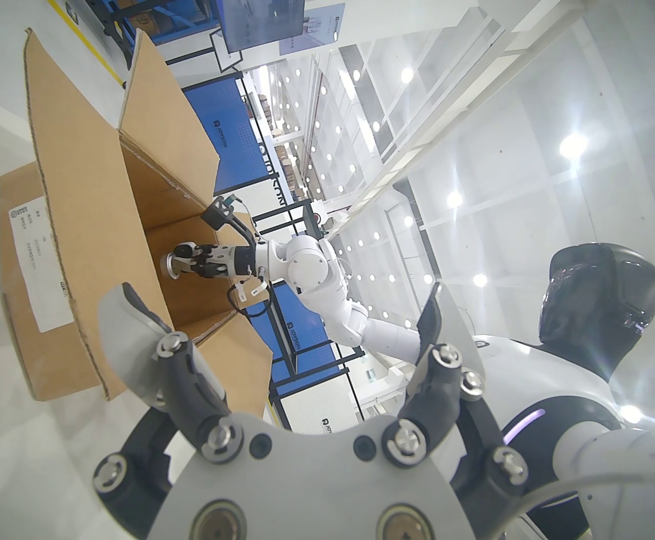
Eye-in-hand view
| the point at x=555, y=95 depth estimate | 3.178 meters |
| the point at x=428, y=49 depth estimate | 3.807 meters |
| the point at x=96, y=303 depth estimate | 0.129 meters |
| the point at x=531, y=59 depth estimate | 3.135 meters |
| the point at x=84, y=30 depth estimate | 1.657 meters |
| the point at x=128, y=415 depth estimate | 0.334 meters |
